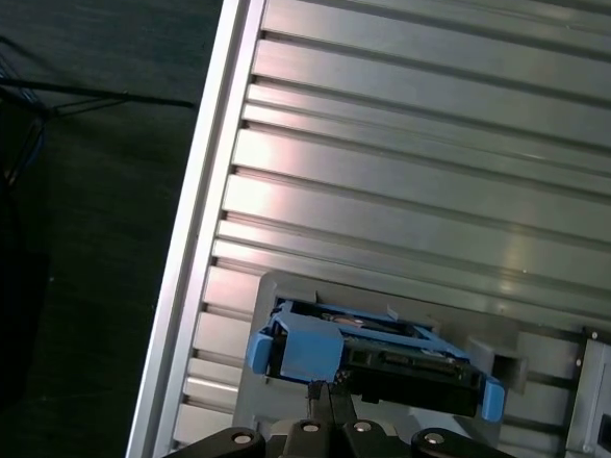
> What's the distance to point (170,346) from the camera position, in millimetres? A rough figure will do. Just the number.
348
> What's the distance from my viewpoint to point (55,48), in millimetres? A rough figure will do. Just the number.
1225
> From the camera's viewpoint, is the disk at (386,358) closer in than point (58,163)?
yes
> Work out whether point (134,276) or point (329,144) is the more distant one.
point (134,276)
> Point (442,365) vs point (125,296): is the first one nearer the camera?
yes
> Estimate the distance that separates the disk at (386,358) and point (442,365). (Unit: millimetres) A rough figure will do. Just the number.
28
